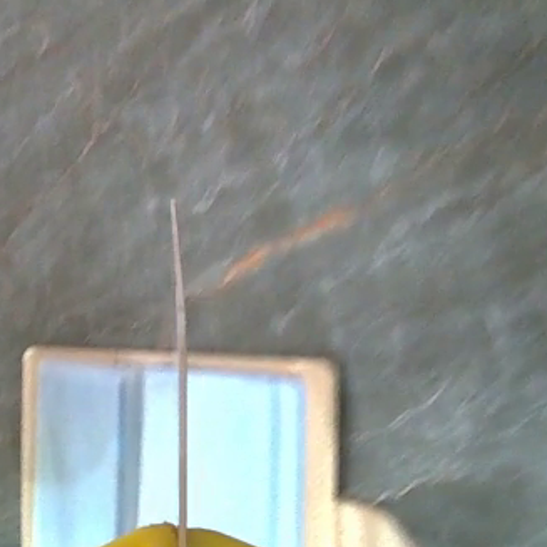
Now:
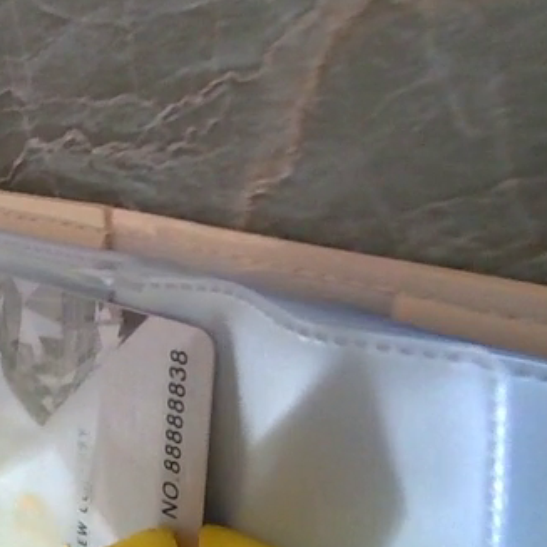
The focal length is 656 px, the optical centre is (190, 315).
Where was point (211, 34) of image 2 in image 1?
[149, 302]
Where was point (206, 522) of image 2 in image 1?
moved
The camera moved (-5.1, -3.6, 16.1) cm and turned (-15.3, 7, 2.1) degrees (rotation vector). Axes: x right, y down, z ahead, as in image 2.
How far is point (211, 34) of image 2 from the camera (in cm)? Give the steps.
In image 1: (149, 302)
Lens distortion: small
Corrected for the turn = (149, 302) rotated by (15.3, -7, -2.1) degrees = (60, 123)
Disparity in x = 60 - 211 = -151 px
Pixels from centre = 60 - 190 = -130 px
Depth = (focal length * move right - pixels from centre * move ahead) / disparity = (656 * (-5.1) - (-130) * 16.1) / (-151) = (-3345.6 - (-2093)) / (-151) = -1252.6 / (-151) = 8.3 cm
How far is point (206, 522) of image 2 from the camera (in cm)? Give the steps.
In image 1: it moved, so can't triangulate
Depth: about 9.2 cm
